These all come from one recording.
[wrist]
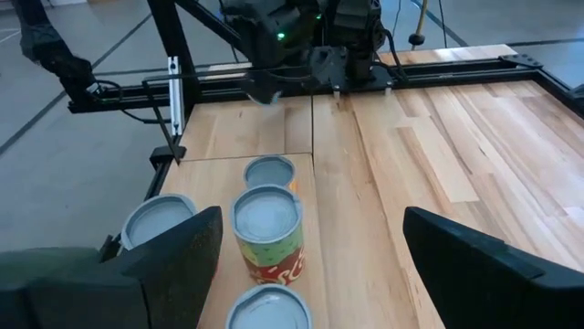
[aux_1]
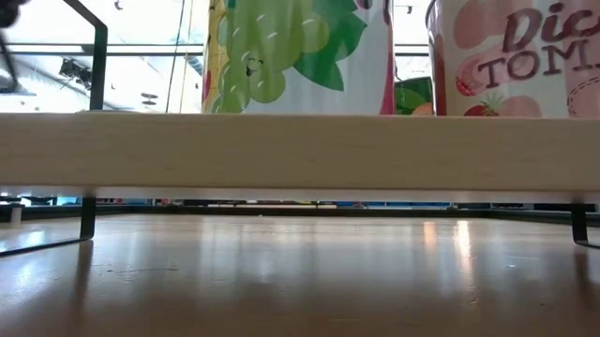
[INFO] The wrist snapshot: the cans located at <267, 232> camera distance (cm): 26
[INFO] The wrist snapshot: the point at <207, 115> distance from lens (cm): 61
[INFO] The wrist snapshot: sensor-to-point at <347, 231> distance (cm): 39
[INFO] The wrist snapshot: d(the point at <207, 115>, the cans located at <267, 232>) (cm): 42
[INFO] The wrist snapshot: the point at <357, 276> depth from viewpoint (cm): 34
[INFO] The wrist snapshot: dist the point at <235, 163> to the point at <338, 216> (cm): 18
